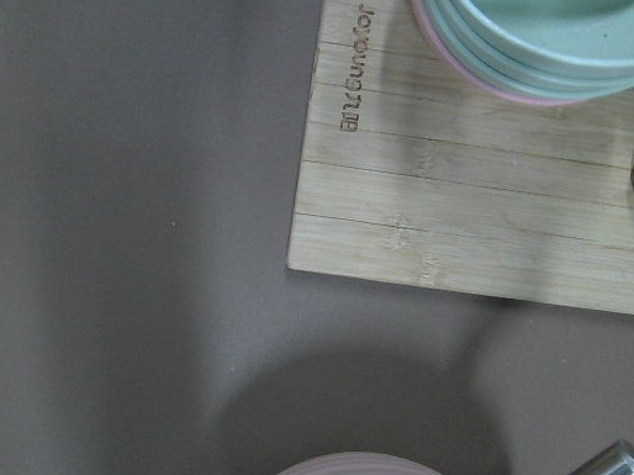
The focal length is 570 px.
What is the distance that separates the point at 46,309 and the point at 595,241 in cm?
33.3

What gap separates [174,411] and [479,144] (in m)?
0.245

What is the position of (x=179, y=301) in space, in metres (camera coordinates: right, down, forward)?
(-0.084, 0.039, 0.346)

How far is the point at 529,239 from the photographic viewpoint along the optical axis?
34.4cm

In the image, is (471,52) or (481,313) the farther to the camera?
(481,313)

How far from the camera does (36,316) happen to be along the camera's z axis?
1.119 feet

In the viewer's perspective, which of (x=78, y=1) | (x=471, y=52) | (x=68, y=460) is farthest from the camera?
(x=68, y=460)

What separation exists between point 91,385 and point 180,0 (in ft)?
0.780

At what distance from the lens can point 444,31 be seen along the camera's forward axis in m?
0.251

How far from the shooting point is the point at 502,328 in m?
0.362

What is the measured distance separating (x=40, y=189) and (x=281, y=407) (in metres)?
0.198

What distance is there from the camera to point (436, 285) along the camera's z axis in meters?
0.343

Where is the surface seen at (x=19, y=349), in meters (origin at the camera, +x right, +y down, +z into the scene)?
(-0.182, 0.069, 0.343)

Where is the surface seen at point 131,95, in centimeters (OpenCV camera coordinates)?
(-10.9, -8.4, 33.1)

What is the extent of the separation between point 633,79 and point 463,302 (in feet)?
0.552

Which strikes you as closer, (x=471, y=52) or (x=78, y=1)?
(x=471, y=52)

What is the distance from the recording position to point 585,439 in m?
0.375

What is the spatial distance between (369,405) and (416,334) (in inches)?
2.11

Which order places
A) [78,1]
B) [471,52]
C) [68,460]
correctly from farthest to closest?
[68,460] → [78,1] → [471,52]

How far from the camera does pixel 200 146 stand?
0.337 metres

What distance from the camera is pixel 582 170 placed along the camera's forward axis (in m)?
0.341

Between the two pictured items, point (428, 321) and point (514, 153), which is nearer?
point (514, 153)

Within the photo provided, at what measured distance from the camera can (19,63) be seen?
32.4 cm
